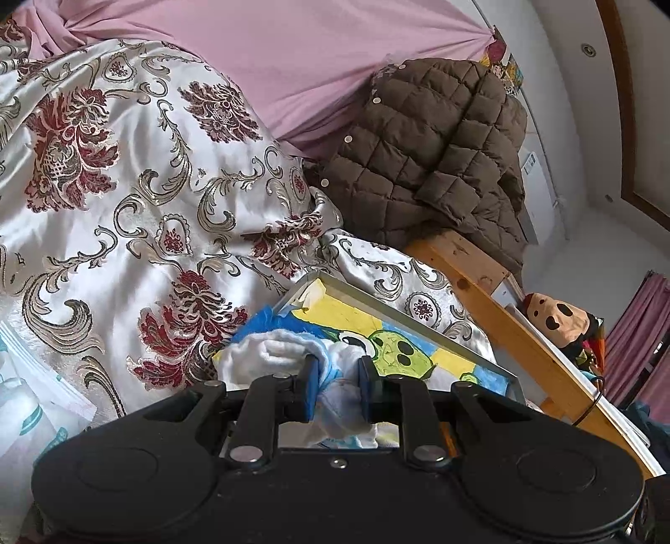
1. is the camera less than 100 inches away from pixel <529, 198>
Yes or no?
yes
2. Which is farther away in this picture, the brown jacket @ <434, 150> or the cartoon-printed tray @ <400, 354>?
brown jacket
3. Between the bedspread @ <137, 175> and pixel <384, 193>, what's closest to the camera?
bedspread @ <137, 175>
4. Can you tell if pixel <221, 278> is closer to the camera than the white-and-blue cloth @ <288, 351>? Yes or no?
no
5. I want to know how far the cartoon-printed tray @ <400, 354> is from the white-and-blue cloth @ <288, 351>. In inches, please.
11.2
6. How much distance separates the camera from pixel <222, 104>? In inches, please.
17.8
